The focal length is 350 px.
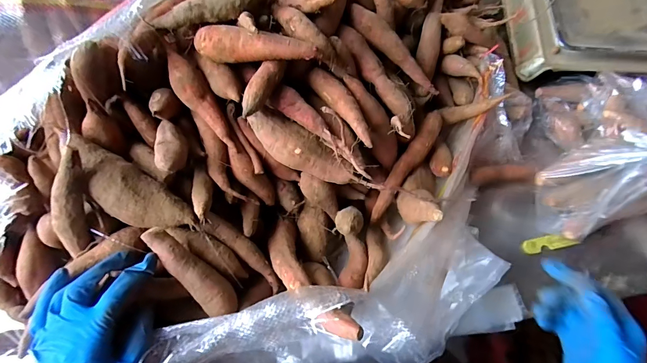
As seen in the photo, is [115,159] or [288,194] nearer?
[115,159]

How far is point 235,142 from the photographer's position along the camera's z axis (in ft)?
1.350

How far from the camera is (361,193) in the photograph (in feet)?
1.571

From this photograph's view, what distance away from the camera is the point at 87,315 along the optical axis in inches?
12.02

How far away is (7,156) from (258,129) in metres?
0.277

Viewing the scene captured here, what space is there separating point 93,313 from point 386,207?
0.337 m

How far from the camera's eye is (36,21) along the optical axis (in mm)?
418

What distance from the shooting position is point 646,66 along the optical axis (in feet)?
1.828

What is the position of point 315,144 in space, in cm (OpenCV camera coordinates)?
(-0.9, -4.4, 40.4)

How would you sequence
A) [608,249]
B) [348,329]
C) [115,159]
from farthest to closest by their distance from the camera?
[608,249], [115,159], [348,329]

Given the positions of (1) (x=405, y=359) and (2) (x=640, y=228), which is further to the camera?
(2) (x=640, y=228)

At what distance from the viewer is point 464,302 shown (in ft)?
1.360

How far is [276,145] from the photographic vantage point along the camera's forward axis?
0.395 metres

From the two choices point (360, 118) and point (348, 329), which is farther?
point (360, 118)

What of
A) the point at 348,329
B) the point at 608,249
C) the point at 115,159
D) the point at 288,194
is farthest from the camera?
the point at 608,249

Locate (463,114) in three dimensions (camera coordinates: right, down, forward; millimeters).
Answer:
(201, -97, 498)

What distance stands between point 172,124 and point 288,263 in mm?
217

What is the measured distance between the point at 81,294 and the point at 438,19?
547 mm

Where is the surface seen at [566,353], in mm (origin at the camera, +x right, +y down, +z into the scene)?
(254, 180, 362)

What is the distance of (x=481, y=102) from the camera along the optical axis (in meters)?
0.481

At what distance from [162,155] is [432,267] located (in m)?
0.319

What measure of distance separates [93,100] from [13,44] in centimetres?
17.6

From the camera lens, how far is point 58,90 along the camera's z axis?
34.9cm
